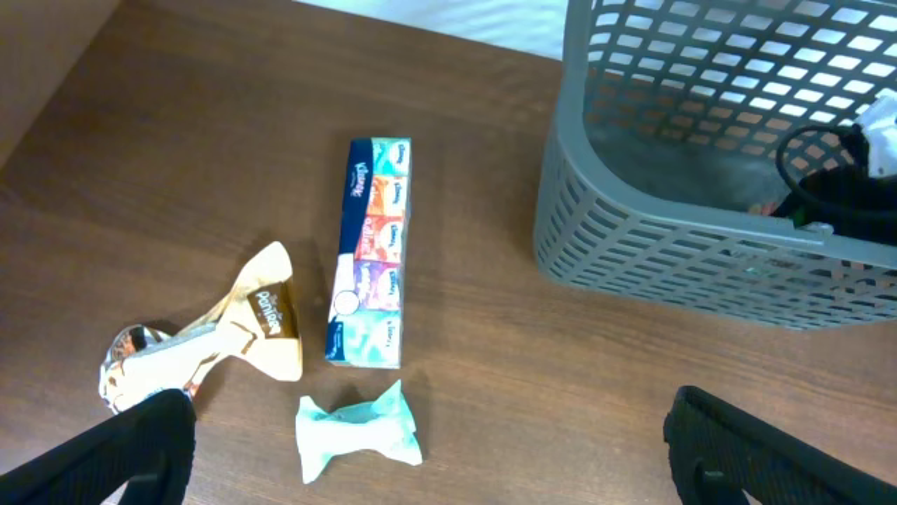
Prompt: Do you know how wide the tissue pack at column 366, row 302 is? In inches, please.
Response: Probably around 2.7 inches.

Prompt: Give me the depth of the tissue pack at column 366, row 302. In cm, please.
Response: Around 47.1 centimeters.

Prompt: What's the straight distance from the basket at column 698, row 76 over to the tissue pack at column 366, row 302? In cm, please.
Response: Roughly 45.4 centimeters.

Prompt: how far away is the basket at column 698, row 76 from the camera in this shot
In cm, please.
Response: I'd say 52.0 centimeters.

